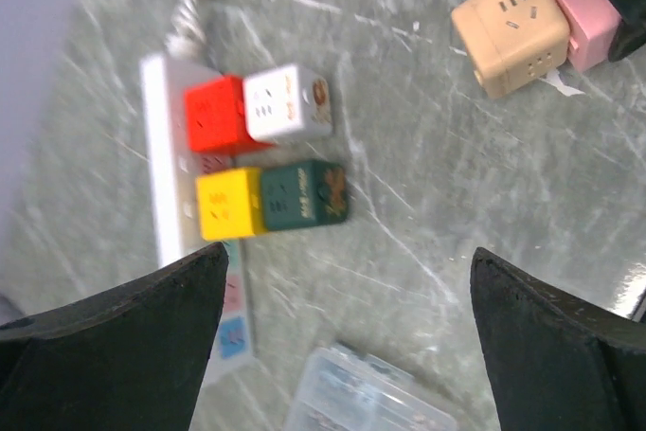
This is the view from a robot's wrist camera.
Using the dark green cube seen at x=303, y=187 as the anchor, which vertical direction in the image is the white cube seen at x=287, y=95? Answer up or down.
up
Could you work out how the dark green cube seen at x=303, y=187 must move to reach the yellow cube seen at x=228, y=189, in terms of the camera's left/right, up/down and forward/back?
68mm to the left / 2mm down / 20mm forward
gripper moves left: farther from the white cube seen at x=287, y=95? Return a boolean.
false
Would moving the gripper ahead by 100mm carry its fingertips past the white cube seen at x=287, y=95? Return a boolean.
false
